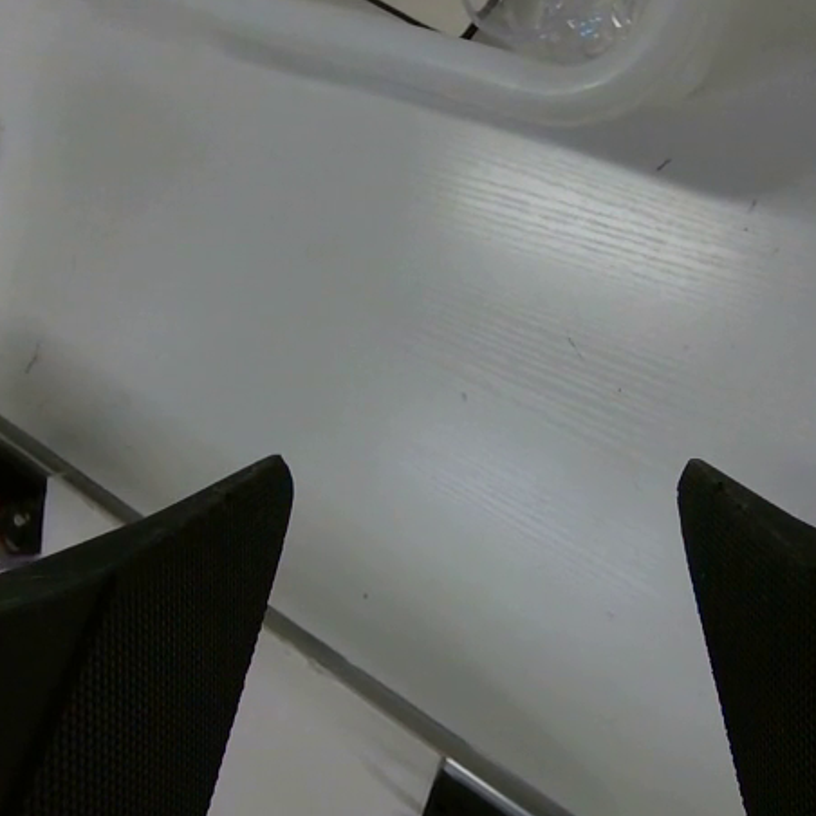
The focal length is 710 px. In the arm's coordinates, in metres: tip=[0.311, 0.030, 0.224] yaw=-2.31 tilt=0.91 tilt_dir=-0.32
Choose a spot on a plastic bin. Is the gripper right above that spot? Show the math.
Plastic bin: pixel (271, 4)
Going straight down, the gripper lands at: (705, 398)
Error right in the picture ≈ -0.147 m
Error up in the picture ≈ 0.161 m
Picture right, in the arm's axes = (cos(yaw), sin(yaw)) = (cos(-2.31), sin(-2.31)) = (-0.674, -0.739)
Picture up, in the arm's axes = (-sin(yaw), cos(yaw)) = (0.739, -0.674)
Move = error right × picture right + error up × picture up = -0.147 × (-0.674, -0.739) + 0.161 × (0.739, -0.674) = (0.218, 0.000) m
New position = tip + move = (0.311, 0.030) + (0.218, 0.000) = (0.529, 0.030) m
Distance to move = √(0.218² + 0.000²) = 0.218 m
Lined up (within 0.02 m)? 0.218 ≥ 0.02, so no
